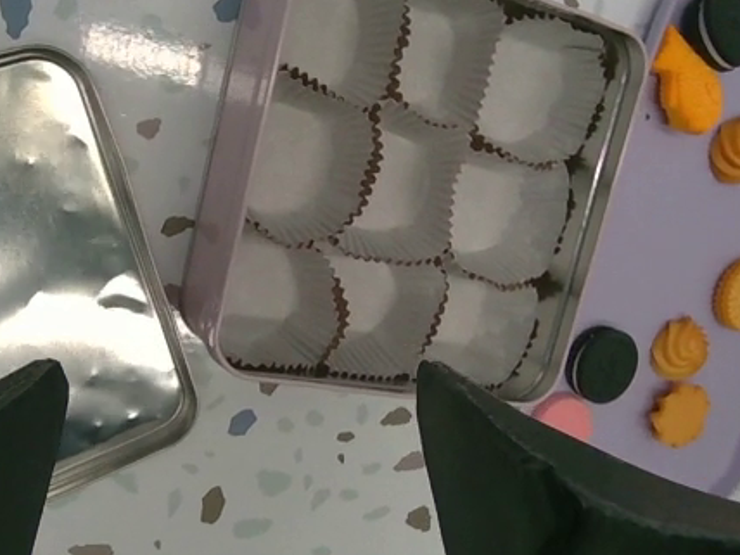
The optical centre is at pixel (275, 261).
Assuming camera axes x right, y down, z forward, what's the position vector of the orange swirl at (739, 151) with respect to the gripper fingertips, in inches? 11.3, -3.6, 10.0
